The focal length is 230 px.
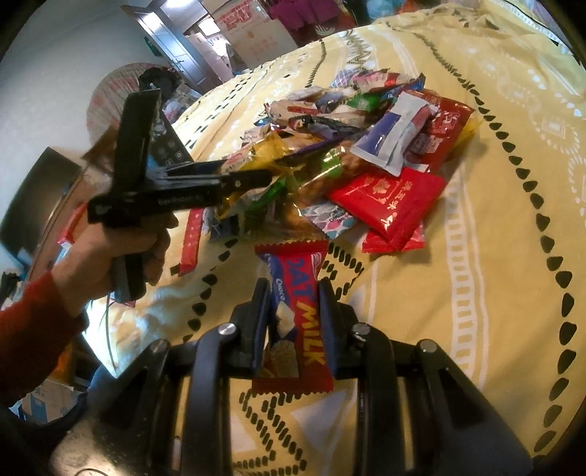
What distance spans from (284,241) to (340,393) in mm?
143

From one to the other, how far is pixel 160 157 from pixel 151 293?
0.846 ft

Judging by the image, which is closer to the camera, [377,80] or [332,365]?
[332,365]

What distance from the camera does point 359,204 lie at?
0.163 metres

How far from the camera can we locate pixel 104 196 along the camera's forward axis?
0.131 metres

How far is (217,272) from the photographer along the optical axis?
238mm

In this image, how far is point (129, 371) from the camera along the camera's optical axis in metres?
0.051

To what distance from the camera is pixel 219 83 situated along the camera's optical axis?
2.476 meters

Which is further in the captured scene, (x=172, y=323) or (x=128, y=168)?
(x=172, y=323)

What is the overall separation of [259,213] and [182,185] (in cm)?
8.5

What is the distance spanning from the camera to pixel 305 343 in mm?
96

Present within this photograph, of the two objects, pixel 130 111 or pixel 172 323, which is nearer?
pixel 130 111

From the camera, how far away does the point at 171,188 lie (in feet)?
0.489

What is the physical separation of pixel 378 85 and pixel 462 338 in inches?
11.37

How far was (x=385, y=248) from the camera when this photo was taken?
0.150 m

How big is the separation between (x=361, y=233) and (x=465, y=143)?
150 mm

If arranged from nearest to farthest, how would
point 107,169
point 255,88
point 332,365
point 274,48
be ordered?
point 332,365, point 255,88, point 274,48, point 107,169

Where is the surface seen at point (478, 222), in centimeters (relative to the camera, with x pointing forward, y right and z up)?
(12.7, 14.6, 0.8)

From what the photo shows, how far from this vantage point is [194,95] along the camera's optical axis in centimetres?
180.5

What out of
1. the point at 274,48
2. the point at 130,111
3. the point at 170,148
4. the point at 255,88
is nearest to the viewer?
the point at 130,111

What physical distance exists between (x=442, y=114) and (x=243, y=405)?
0.977 feet

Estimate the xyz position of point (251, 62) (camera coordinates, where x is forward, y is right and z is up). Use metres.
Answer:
(1.319, -0.274, 1.275)

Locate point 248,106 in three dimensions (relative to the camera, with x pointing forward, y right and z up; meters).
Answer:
(0.549, -0.110, 0.353)
